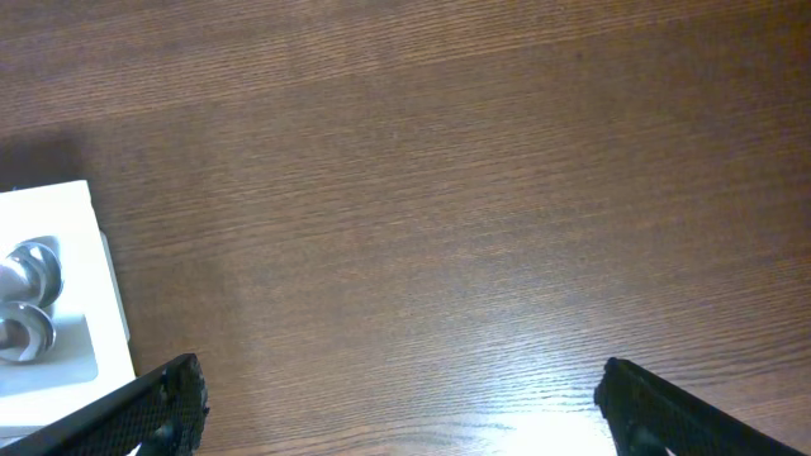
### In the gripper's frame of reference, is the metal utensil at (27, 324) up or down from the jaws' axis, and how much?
For the arm to point straight at the metal utensil at (27, 324), its up/down shift in the gripper's frame is 3.4 inches down.

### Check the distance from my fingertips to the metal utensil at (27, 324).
The fingertips are 10.9 inches from the metal utensil at (27, 324).

